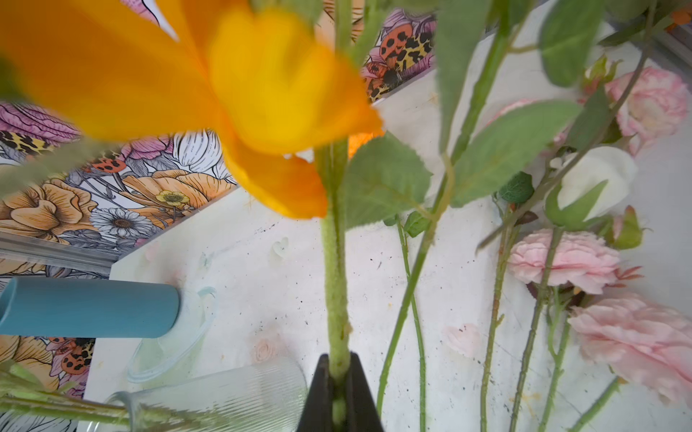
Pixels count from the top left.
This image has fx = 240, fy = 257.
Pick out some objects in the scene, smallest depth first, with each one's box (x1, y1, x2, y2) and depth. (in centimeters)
- green flower stem: [315, 140, 352, 429]; 7.0 cm
- white artificial rose: [550, 147, 637, 220]; 19.1 cm
- pink artificial flower: [508, 229, 620, 294]; 20.6 cm
- green flower stem: [568, 377, 620, 432]; 20.8 cm
- green flower stem: [538, 314, 571, 432]; 22.3 cm
- green flower stem: [509, 227, 563, 432]; 23.4 cm
- green flower stem: [480, 227, 519, 432]; 26.9 cm
- blue cylindrical vase: [0, 277, 180, 338]; 40.0 cm
- pink artificial flower: [118, 136, 173, 161]; 44.3 cm

